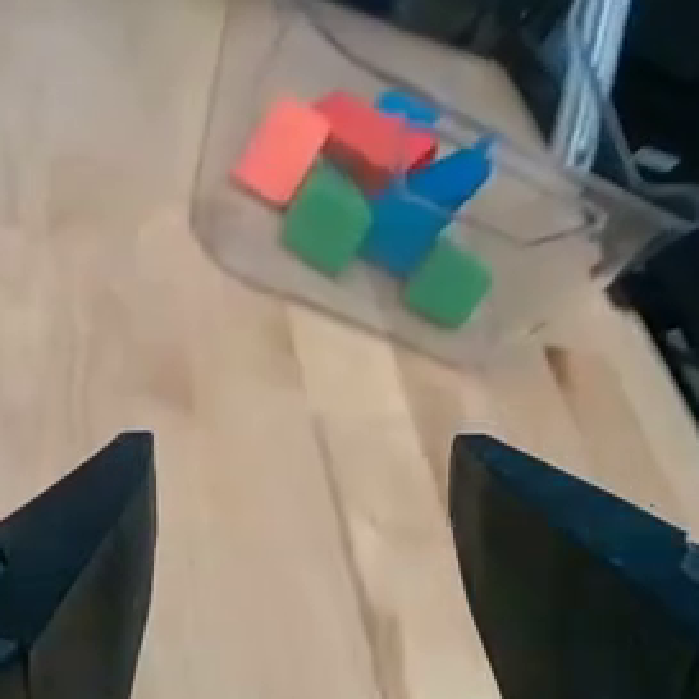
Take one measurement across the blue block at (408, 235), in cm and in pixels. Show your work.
True size: about 2.7 cm
Endpoints: (371, 217), (431, 247)
Size in the image = sqrt((431 - 371)^2 + (247 - 217)^2) = 67 px
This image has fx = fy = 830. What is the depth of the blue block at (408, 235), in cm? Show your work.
Distance = focal length * true size / size in the image = 830 * 2.7 / 67 = 33.4 cm
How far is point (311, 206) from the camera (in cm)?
34.1
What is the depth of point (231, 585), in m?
0.244
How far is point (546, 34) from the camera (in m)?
0.544
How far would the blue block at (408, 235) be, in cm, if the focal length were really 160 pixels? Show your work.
Distance = focal length * true size / size in the image = 160 * 2.7 / 67 = 6.4 cm
